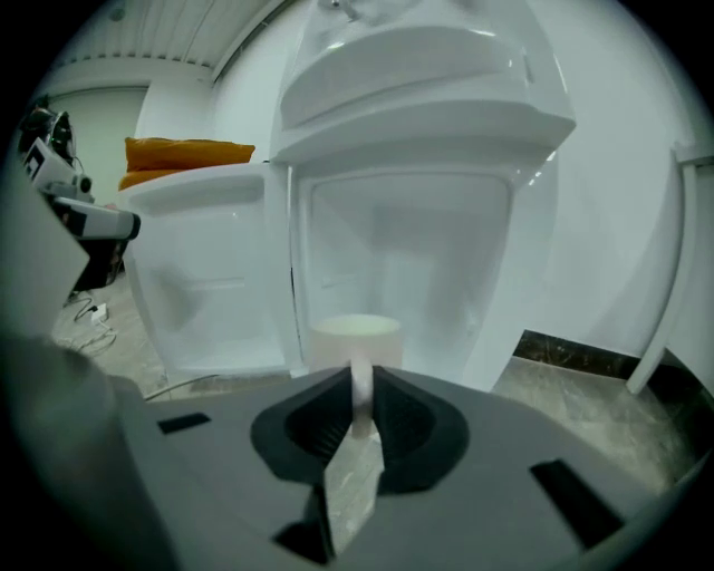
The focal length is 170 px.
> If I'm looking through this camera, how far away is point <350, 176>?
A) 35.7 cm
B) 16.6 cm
B
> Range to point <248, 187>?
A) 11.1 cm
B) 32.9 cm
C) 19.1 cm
C
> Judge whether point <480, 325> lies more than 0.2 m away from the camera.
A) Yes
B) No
B
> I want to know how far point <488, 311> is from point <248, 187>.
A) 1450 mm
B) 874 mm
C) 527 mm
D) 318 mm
D
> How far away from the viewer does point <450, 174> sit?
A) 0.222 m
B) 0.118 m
B
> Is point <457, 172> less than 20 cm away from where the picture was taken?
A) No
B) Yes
B
